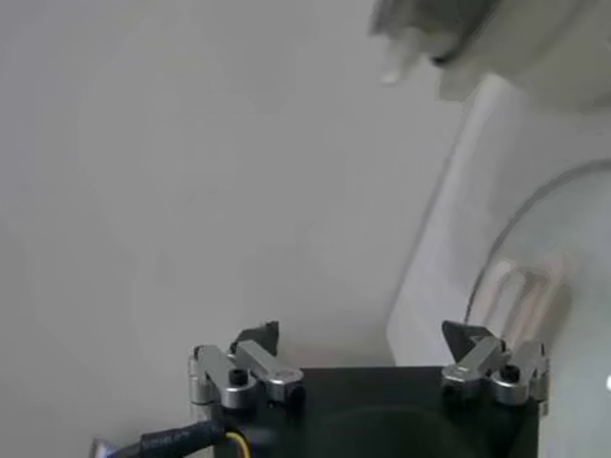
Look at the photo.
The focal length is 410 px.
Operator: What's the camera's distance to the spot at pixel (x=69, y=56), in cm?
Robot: ~68.5 centimetres.
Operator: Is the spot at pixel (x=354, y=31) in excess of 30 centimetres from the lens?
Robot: Yes.
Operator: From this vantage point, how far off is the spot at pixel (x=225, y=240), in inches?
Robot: ~29.3 inches.
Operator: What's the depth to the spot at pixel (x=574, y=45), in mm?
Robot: ~289 millimetres.
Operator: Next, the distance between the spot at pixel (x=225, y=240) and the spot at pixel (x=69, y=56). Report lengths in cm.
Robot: ~38.4 centimetres.
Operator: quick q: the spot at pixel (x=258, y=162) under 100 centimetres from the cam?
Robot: Yes.
